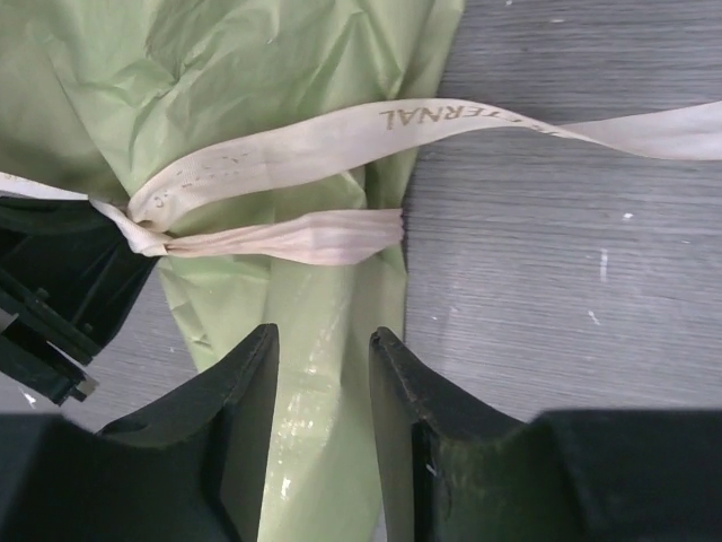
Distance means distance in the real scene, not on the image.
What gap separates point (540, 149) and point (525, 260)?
0.174 ft

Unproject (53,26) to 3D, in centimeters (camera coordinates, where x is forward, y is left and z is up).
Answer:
(18.0, 11.8, 9.4)

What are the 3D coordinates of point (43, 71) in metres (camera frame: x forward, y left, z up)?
(0.190, 0.129, 0.081)

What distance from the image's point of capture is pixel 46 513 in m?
0.03

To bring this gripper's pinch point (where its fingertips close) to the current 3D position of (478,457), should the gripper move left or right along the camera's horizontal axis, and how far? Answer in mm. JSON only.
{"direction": "right", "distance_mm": 23}

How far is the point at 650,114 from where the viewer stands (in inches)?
8.37

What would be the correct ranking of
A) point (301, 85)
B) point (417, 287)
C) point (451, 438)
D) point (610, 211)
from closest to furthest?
point (451, 438)
point (301, 85)
point (610, 211)
point (417, 287)

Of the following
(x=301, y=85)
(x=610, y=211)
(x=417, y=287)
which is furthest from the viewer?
(x=417, y=287)

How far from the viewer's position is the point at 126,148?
19.2 cm

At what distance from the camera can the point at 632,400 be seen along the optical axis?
0.829ft

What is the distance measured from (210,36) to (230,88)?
0.77 inches

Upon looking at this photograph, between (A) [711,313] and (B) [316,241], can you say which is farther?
(A) [711,313]

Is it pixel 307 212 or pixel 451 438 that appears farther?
pixel 307 212

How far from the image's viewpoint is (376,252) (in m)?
0.22

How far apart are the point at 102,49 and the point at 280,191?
8.7cm

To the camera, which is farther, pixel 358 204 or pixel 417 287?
pixel 417 287

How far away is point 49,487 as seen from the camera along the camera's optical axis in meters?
0.03

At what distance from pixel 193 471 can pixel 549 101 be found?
21.7cm

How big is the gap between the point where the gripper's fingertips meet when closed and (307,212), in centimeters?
8.5

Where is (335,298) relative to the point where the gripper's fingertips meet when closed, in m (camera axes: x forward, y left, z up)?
(0.072, -0.001, 0.007)

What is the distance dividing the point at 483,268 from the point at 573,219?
4.7cm

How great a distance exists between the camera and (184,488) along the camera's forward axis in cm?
5.6

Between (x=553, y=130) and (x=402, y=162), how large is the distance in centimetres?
6.7

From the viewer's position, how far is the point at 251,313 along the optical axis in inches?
9.92

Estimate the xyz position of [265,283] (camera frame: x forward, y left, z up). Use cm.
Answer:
(24.6, 4.9, -0.7)

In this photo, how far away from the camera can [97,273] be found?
0.21m

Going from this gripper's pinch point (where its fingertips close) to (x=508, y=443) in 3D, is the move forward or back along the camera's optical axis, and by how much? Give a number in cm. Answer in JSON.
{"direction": "back", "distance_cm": 10.6}
